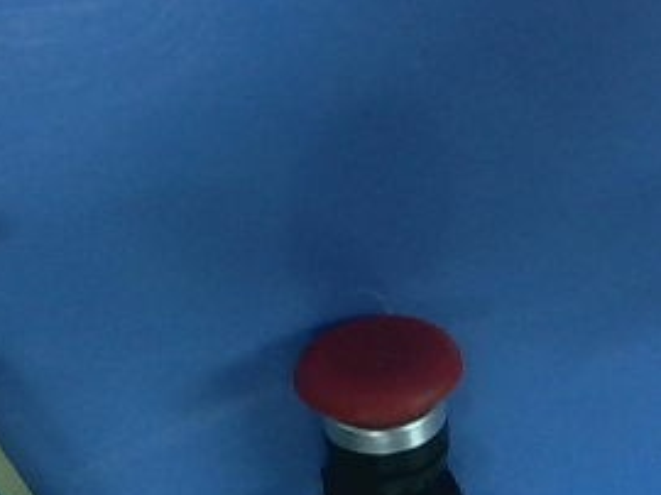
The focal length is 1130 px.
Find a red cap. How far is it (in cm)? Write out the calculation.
Location: (378, 371)
Endpoints: (297, 372), (461, 372)
Apparent span = 461 − 297 = 164 px
Actual span ≈ 3.4 cm
Distance from the camera = focal length × actual span / apparent span = 1130 × 3.4 / 164 = 23.4 cm
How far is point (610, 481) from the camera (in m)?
0.281
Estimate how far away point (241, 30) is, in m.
0.221
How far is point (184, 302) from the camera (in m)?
0.246
